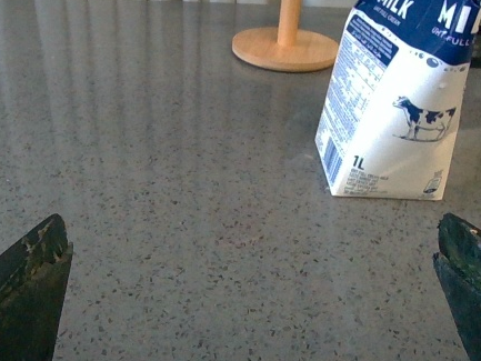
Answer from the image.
Operator: Give the horizontal offset in the image from the fingertips to the wooden mug tree at pixel (283, 48).
Robot: Right: 3.2 inches
Operator: Going 8 inches along the direction the fingers point: short of the wooden mug tree at pixel (283, 48) still?
Robot: Yes
